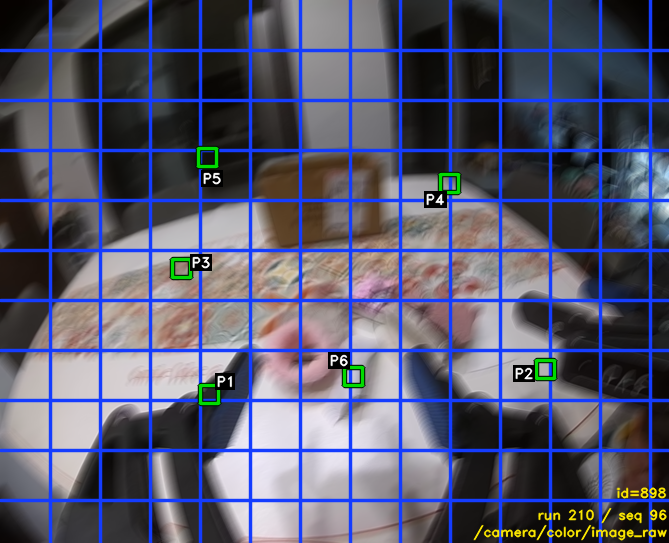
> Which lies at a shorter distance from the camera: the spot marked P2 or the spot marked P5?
the spot marked P2
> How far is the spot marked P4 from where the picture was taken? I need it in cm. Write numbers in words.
seventy-six centimetres
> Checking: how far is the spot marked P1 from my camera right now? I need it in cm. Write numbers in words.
eight centimetres
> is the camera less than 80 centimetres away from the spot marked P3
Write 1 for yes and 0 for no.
1
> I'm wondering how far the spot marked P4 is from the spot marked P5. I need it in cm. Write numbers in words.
three hundred twenty-six centimetres
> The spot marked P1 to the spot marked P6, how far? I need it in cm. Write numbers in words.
eighteen centimetres
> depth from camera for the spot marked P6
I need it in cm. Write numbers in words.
twenty-four centimetres
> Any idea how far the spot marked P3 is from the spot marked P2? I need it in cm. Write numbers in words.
seventy centimetres
